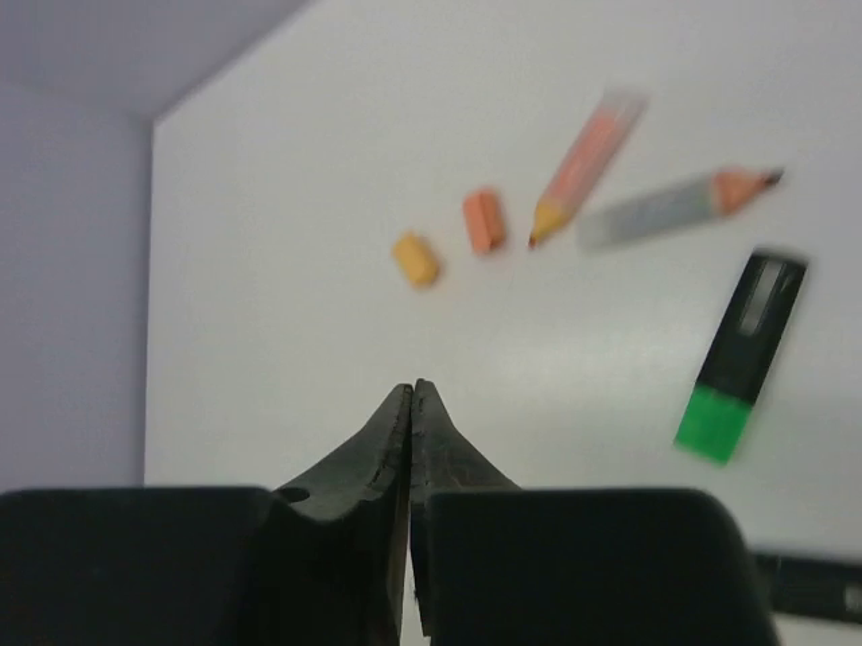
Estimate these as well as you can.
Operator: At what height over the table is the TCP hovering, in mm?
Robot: Approx. 187 mm
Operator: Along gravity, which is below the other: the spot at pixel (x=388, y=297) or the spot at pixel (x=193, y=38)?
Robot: The spot at pixel (x=388, y=297)
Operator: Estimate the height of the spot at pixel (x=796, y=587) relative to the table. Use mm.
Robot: Approx. 15 mm
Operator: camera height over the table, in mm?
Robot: Approx. 300 mm
